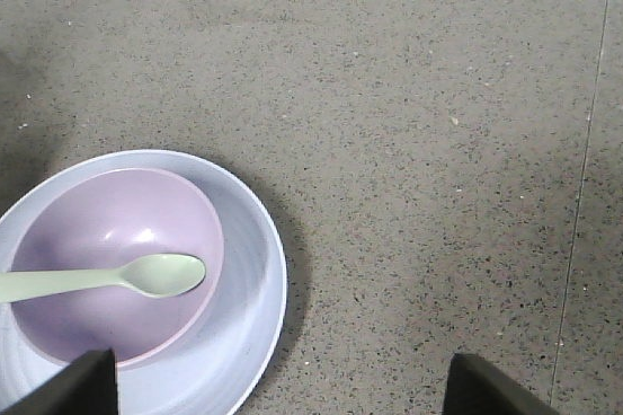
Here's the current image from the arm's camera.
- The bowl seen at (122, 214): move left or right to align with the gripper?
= right
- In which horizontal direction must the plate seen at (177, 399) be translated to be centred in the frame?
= right
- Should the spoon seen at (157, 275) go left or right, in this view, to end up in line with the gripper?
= right
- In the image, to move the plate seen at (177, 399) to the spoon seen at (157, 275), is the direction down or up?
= up
